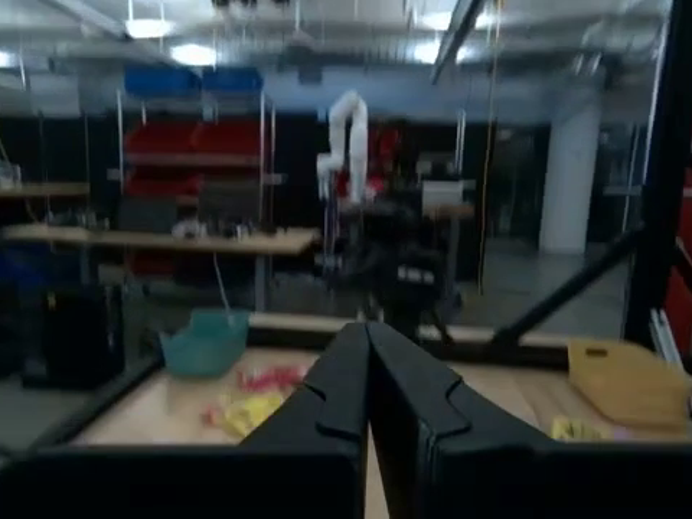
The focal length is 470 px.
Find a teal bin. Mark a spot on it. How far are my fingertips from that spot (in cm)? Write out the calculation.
Where the fingertips would meet: at (360, 345), depth ≈ 11.0 cm
Teal bin: at (203, 351), depth ≈ 65.8 cm
Ahead = object depth - fingertip depth = 65.8 - 11.0 = 54.8 cm
Right of the fingertips ≈ -17.0 cm
Down from the fingertips ≈ 10.4 cm
Straight-line distance = sqrt(ahead^2 + right^2 + down^2) = sqrt(54.8^2 + (-17.0)^2 + 10.4^2) = 58.3 cm
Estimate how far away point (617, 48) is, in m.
3.970
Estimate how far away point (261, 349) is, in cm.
78.3
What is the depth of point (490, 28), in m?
4.122
